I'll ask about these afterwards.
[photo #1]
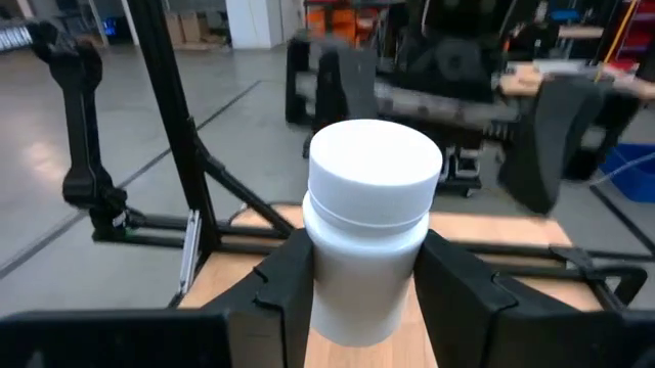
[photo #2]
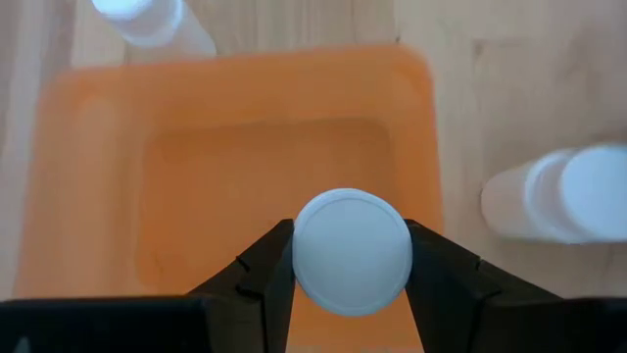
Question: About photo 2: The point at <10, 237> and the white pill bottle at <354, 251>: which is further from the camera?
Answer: The point at <10, 237>

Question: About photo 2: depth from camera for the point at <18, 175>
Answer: ~0.7 ft

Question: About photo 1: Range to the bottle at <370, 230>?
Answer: ~0.3 ft

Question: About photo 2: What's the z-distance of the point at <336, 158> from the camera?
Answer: ~0.7 ft

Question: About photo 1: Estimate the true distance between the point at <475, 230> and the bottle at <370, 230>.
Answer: ~2.3 ft

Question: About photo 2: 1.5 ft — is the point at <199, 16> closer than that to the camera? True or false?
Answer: True

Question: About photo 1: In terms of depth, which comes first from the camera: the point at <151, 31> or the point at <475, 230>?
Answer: The point at <151, 31>

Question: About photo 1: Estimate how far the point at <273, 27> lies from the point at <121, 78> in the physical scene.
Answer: ~8.7 ft

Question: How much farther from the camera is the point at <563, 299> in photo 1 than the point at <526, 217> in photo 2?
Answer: 1.4 ft

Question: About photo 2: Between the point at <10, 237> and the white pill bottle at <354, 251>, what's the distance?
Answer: ~0.8 ft

